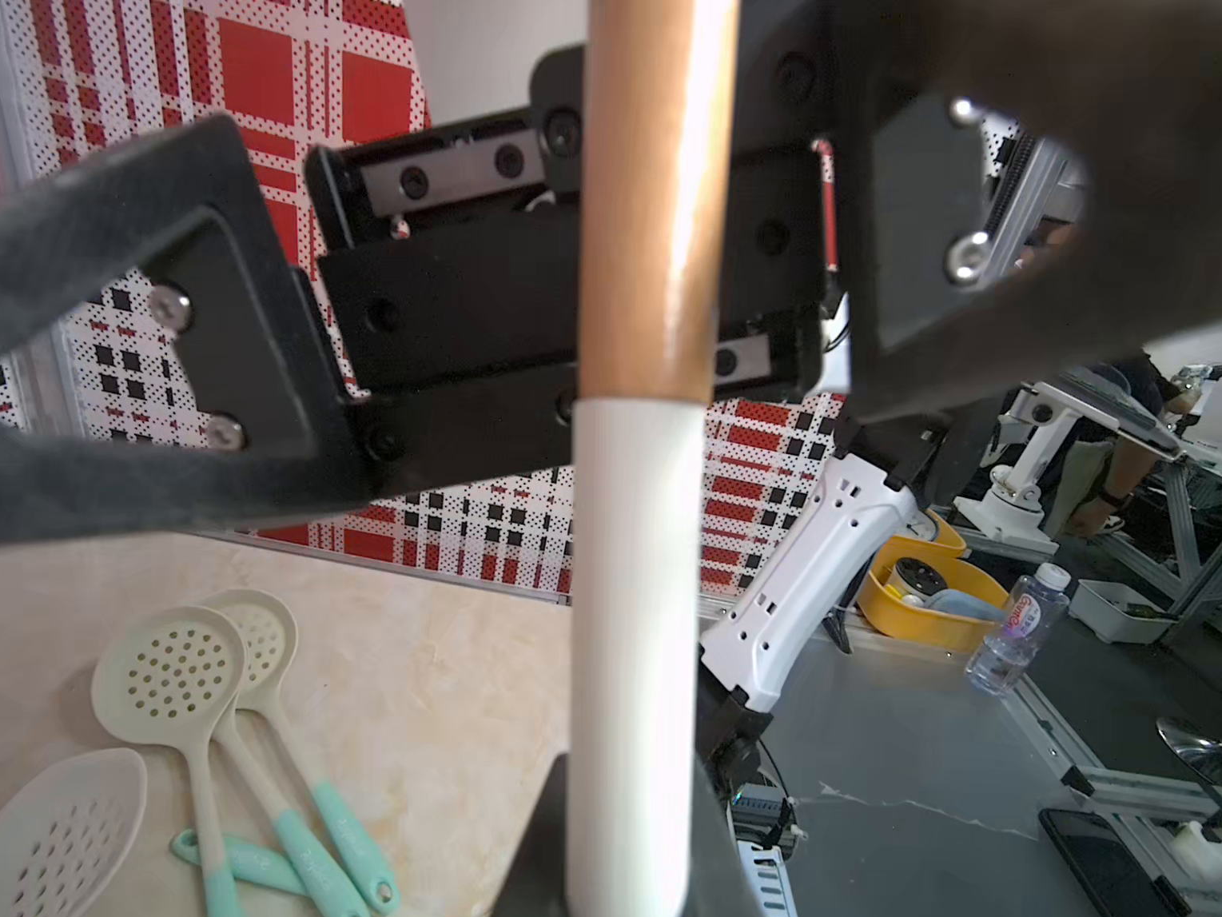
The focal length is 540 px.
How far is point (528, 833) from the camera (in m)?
0.073
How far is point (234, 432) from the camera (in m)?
0.085
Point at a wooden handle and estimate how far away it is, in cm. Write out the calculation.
Pixel: (662, 48)
Edges: (582, 194), (724, 202)
Apparent size = √((724 - 582)² + (202 - 194)²) = 142 px
Actual size ≈ 1.6 cm
Distance = focal length · actual size / apparent size = 540 · 1.6 / 142 = 6.1 cm
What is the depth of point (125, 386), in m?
0.652
